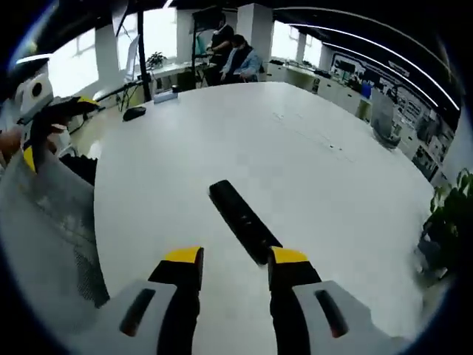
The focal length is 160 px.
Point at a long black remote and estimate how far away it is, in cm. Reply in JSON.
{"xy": [253, 234], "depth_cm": 19.8}
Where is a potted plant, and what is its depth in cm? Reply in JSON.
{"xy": [157, 59], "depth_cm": 201.2}
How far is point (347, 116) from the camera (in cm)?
62.4
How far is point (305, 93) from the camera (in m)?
0.813
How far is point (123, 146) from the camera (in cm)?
35.8
